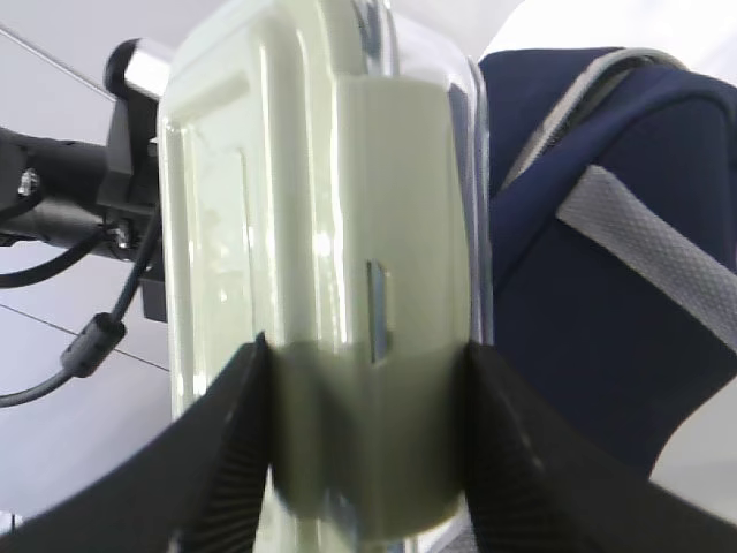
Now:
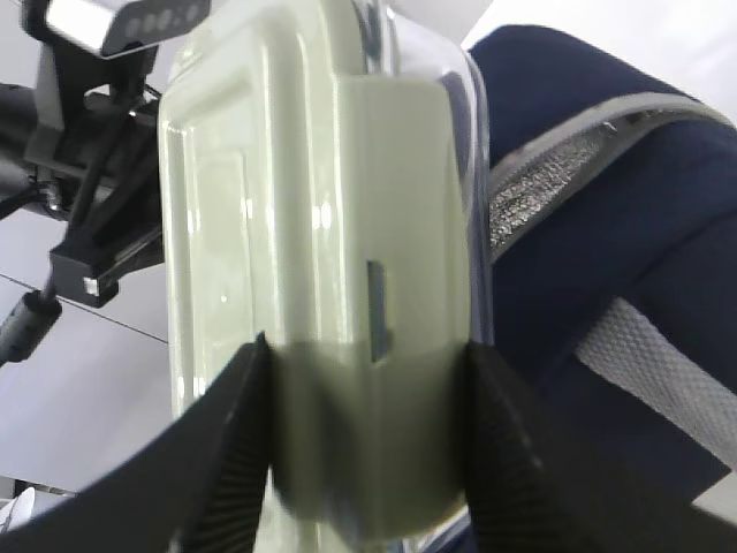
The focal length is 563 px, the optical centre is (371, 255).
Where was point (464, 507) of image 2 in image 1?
moved
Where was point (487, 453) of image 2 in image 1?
on the gripper
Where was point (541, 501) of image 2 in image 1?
on the gripper
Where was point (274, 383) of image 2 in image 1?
on the gripper
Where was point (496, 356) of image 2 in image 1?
on the gripper
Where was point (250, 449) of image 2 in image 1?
on the gripper
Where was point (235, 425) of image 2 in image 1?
on the gripper
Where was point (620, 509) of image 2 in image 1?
on the gripper
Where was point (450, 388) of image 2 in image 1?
on the gripper
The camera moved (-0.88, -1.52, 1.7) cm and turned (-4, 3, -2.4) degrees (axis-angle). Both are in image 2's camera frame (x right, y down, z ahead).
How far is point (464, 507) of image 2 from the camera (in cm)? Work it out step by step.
Same point in image 1: it moved, so can't triangulate
Estimated depth: about 10.6 cm
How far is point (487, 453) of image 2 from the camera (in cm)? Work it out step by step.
Same point in image 1: it moves with the camera, so can't triangulate
Estimated depth: about 9.2 cm
